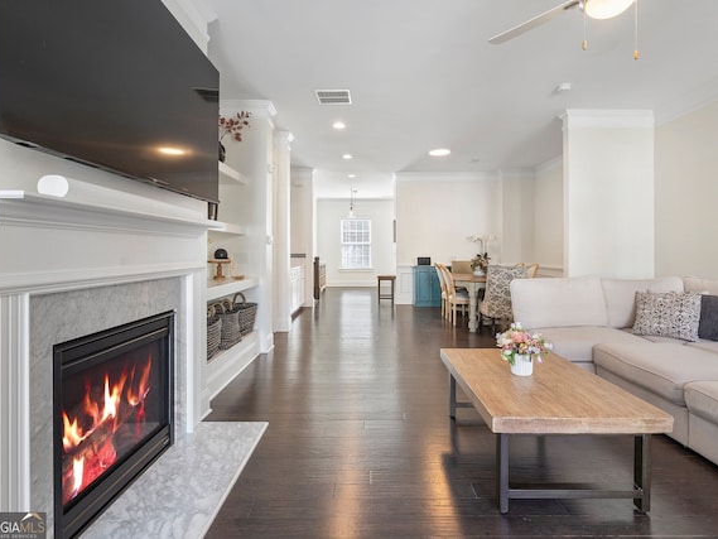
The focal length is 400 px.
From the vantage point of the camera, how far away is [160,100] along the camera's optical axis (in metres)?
1.94

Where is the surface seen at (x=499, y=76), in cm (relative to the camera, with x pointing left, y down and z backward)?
(-124, -169, -344)

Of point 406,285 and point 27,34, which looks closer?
point 27,34

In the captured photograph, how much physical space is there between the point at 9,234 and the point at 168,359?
1273mm

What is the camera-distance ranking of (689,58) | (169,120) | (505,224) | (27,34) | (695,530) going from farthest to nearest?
(505,224), (689,58), (169,120), (695,530), (27,34)

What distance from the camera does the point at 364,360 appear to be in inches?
160

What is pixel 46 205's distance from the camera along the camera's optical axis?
1220mm

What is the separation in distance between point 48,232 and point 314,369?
8.99 feet

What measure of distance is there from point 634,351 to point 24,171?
10.9 feet

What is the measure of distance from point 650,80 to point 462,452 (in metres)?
3.70

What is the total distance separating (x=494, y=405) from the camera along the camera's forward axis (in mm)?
1708

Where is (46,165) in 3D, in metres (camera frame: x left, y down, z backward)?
(1.05, -0.35, -1.36)

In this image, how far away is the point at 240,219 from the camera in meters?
4.24

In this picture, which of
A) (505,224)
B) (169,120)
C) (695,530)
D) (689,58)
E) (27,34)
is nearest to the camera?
(27,34)

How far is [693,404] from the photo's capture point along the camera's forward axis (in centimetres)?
203

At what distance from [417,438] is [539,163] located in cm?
625

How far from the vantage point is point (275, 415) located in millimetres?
2706

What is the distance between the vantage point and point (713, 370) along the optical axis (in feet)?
7.19

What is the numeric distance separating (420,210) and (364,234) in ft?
15.2

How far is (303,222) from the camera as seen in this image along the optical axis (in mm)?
7808

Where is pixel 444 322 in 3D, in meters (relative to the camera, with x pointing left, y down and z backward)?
(-1.37, 0.84, -6.25)

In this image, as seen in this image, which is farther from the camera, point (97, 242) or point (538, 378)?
point (538, 378)
